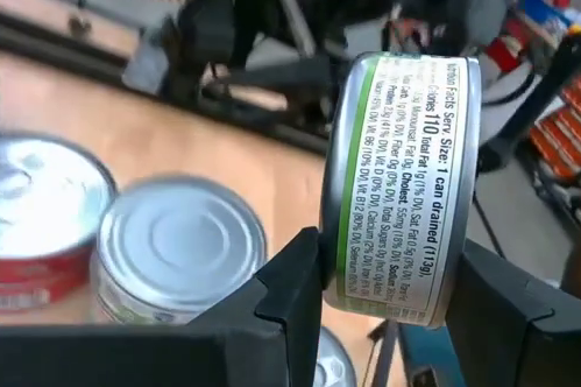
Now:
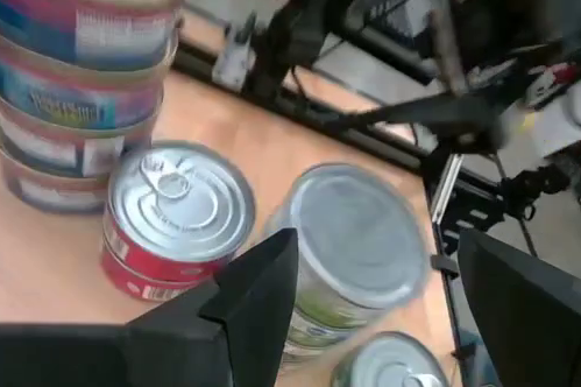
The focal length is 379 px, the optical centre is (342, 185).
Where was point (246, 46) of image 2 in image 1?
[161, 47]
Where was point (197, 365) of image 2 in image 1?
on the gripper
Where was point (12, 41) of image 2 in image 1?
out of view
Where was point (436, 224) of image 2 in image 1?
hidden
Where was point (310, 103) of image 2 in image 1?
[235, 102]
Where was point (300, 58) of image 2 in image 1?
[213, 54]
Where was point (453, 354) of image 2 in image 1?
[369, 336]
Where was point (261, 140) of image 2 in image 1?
[182, 143]
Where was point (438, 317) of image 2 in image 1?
hidden
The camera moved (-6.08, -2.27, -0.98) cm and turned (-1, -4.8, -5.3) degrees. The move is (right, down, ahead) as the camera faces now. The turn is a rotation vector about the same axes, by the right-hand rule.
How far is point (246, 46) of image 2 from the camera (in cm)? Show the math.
Same point in image 1: (161, 47)
Lens distortion: small
With the camera's turn undone = (161, 47) rotated by (1, 4.8, 5.3) degrees = (211, 30)
Shift in x = 211 - 246 = -35 px
Pixels from centre = 211 - 342 = -131 px
Depth = (focal length * move right - pixels from centre * move ahead) / shift = (379 * (-6.08) - (-131) * (-0.98)) / (-35) = (-2304.32 - 128.38) / (-35) = -2432.7 / (-35) = 69.5 cm
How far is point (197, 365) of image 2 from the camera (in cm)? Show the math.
Same point in image 1: it moves with the camera, so can't triangulate
Depth by eye ≈ 5.2 cm
